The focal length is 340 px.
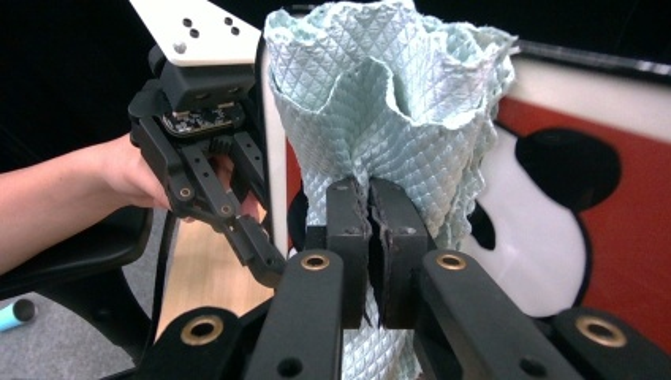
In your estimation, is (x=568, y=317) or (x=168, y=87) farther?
(x=168, y=87)

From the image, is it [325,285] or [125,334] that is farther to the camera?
[125,334]

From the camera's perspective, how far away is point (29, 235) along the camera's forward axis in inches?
11.36

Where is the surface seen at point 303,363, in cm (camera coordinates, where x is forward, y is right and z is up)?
(4.8, -0.4, -2.4)

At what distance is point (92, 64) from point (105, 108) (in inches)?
6.25

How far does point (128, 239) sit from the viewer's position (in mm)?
322

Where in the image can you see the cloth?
[396, 102]

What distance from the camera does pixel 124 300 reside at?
16.20 inches

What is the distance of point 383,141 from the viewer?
3.47 inches

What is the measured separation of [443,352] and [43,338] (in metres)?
1.47

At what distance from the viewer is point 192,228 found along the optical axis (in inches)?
17.00

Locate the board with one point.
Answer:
[554, 254]

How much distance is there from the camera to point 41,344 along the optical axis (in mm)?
1081

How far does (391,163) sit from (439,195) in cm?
1.4

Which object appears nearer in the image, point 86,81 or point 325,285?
point 325,285

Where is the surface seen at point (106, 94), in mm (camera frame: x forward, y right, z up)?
(1093, -727, 311)

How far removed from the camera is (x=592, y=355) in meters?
0.05

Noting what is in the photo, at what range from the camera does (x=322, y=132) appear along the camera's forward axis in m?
0.09
